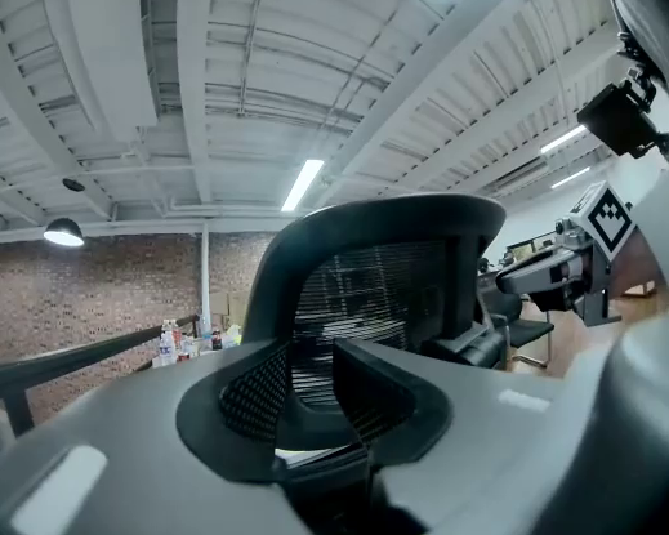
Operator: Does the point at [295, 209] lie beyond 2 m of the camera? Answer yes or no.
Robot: yes
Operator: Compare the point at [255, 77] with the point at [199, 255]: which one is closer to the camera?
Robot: the point at [255, 77]
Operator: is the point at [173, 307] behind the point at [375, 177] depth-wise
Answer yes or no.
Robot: no
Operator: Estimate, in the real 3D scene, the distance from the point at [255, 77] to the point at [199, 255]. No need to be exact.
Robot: 2.7 m
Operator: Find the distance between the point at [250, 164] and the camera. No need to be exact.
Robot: 2.3 m
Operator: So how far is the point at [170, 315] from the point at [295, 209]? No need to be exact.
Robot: 2.8 m
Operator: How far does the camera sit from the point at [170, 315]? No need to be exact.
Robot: 2.4 m
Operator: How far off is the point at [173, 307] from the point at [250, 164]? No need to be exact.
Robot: 2.5 m
